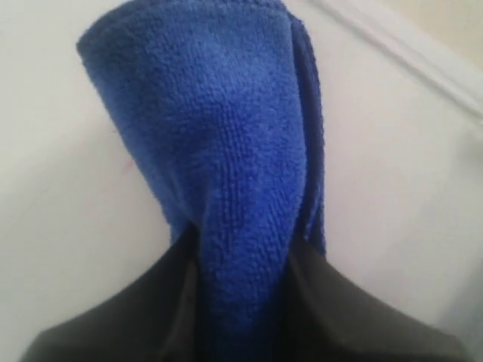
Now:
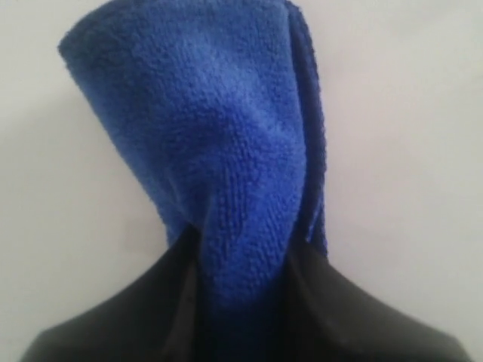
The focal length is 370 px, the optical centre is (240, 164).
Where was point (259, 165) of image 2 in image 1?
moved
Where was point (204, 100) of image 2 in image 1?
moved
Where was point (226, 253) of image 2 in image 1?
moved
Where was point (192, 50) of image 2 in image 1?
moved
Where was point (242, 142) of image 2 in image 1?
moved
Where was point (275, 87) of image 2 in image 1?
moved
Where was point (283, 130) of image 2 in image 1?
moved
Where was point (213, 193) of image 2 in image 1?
moved
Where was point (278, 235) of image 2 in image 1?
moved
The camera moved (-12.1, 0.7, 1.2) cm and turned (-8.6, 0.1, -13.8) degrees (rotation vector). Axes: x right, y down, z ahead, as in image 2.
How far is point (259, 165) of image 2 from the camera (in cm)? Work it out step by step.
In image 1: it moved, so can't triangulate
Depth by eye ≈ 9.9 cm
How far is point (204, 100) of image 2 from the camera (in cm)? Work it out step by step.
In image 1: it moved, so can't triangulate
Depth by eye ≈ 9.8 cm
